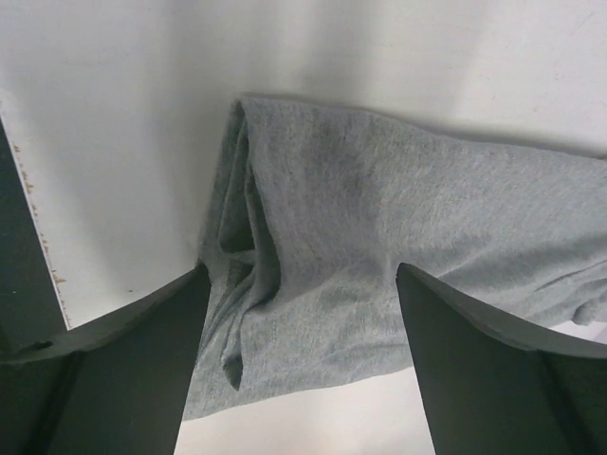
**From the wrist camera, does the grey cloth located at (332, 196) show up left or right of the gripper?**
Right, I think.

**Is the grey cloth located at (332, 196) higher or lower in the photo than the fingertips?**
In the photo, the grey cloth located at (332, 196) appears higher than the fingertips.

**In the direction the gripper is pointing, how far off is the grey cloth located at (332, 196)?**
Approximately 1.8 cm.

